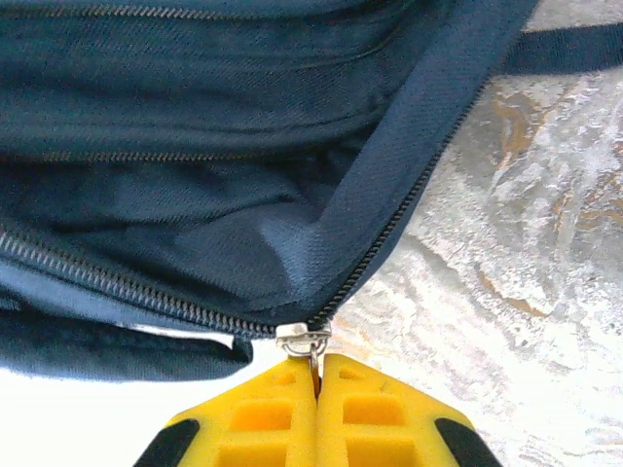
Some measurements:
Tell me how far into the scene the zipper located at [117, 287] sits, measured from the camera. Use m. Tell me briefly. -> Along the camera's viewing axis, the zipper located at [117, 287] is 0.098m out.
Tell me how far into the scene the surface at [38, 128] sits, measured from the camera. Use m. Tell me briefly. -> Along the camera's viewing axis, the surface at [38, 128] is 0.131m out.
Tell me how far into the scene the surface at [371, 316] sits, measured from the camera. Use m. Tell me briefly. -> Along the camera's viewing axis, the surface at [371, 316] is 0.189m out.
Tell me how far into the scene the surface at [440, 253] sits, measured from the camera. Use m. Tell me briefly. -> Along the camera's viewing axis, the surface at [440, 253] is 0.186m out.
Tell me how far into the scene the surface at [533, 178] sits, measured from the camera. Use m. Tell me briefly. -> Along the camera's viewing axis, the surface at [533, 178] is 0.182m out.
